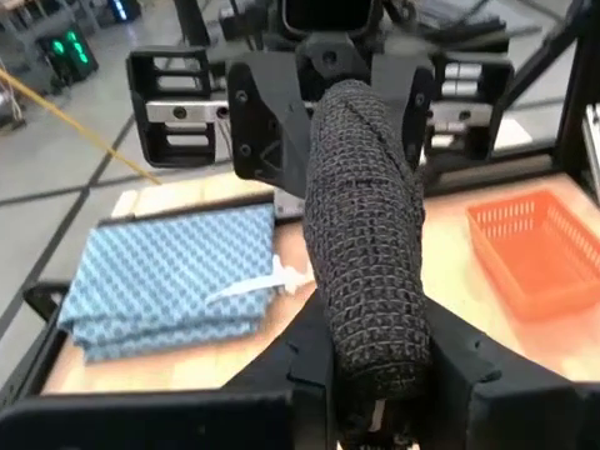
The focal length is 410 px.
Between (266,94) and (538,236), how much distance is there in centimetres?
47.0

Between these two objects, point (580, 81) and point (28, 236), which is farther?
point (28, 236)

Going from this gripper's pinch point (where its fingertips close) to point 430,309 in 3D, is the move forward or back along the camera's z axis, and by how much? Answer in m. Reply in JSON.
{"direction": "back", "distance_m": 0.023}

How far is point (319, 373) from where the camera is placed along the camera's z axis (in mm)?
61

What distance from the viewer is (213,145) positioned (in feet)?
0.700

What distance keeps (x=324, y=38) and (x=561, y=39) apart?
43.4 cm

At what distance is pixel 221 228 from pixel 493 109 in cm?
43.9

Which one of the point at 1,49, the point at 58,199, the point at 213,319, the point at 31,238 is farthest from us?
the point at 1,49

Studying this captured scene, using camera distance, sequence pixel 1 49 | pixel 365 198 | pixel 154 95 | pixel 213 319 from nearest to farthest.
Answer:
pixel 365 198 < pixel 154 95 < pixel 213 319 < pixel 1 49

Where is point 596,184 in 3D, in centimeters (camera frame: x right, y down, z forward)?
(40.9, -5.6, 52.6)

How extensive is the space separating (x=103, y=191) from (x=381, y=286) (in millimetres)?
2800

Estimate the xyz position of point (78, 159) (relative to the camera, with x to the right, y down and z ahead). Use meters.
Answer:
(-1.587, -0.471, 3.011)

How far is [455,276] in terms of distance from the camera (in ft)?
1.607

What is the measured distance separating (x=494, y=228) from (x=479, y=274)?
7.0cm

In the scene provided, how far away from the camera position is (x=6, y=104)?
3.727 m

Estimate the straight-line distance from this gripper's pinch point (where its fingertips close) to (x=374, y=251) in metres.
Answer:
0.028

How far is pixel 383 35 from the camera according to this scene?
20.9cm

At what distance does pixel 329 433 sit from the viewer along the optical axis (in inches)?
2.60

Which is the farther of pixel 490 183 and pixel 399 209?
pixel 490 183

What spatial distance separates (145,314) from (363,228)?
1.529ft

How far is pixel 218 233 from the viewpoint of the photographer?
581 millimetres

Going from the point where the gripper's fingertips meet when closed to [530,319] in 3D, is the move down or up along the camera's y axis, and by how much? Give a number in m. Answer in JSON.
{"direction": "down", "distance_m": 0.082}

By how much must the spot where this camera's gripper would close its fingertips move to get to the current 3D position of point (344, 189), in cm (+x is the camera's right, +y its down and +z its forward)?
(-0.7, -2.8, -1.5)

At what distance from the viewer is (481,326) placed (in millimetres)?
430

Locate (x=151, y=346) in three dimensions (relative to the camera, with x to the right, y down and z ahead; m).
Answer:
(-0.174, 0.144, 0.488)

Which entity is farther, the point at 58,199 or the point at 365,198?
the point at 58,199

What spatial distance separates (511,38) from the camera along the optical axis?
3.035 ft
